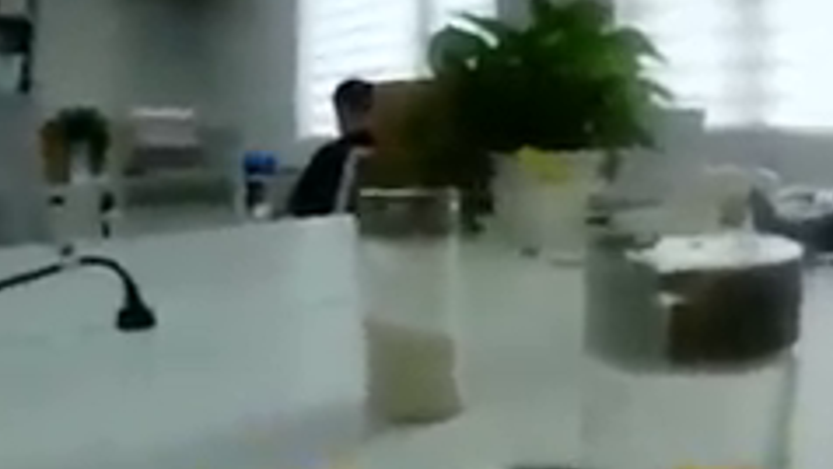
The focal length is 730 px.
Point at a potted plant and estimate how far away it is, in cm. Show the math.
Location: (530, 110)
Edge pixels: (439, 36), (612, 161)
Span in the image = √((612 - 439)² + (161 - 36)²) = 213 px
Actual span ≈ 33.1 cm
Distance from the camera = focal length · actual span / span in the image = 730 · 33.1 / 213 = 113.4 cm
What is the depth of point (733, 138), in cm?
259.8
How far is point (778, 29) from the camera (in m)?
2.484
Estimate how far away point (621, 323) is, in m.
0.164
